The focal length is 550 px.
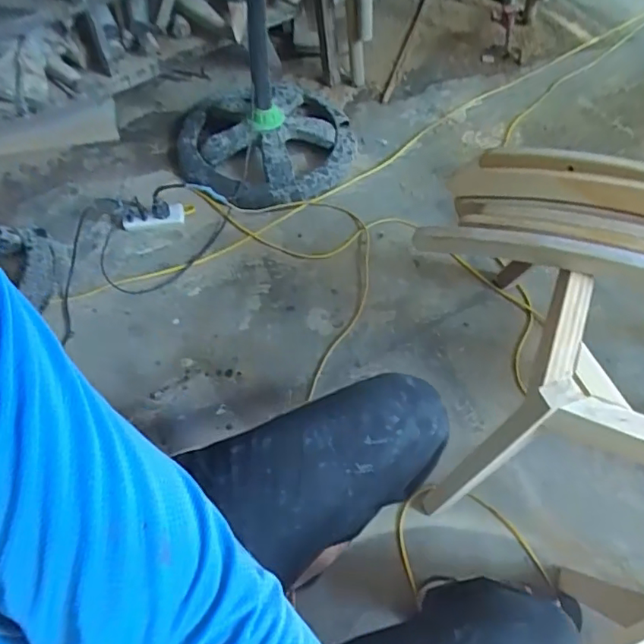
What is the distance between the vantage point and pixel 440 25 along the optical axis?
1.927 m

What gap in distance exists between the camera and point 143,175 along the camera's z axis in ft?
4.641

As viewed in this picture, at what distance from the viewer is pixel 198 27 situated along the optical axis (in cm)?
130.8

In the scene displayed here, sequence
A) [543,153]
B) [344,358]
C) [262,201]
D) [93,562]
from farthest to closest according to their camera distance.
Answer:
[262,201], [344,358], [543,153], [93,562]

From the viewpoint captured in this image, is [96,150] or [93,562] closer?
[93,562]

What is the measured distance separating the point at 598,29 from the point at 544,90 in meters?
0.770

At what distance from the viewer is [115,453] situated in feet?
0.773

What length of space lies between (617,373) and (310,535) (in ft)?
3.067

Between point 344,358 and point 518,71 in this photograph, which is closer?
point 344,358

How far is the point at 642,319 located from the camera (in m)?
1.229

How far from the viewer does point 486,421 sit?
109.8 centimetres

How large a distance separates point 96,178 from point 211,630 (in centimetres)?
139.3

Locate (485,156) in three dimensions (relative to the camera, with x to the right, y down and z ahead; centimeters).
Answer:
(28.1, -28.3, 94.8)

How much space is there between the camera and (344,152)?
4.958ft

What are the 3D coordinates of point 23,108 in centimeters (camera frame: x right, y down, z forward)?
(-68.1, -48.7, 126.0)

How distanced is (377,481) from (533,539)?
1.964 feet

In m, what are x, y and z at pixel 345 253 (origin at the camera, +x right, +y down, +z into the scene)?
(0.056, -0.166, 1.335)

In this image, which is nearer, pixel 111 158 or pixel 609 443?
pixel 609 443

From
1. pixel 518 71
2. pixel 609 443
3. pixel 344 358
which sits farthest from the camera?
pixel 518 71

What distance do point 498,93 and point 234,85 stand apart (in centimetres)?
81.3

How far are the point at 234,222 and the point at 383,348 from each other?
48.4 cm

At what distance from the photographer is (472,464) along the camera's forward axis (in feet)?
2.780

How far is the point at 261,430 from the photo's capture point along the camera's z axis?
0.548 m
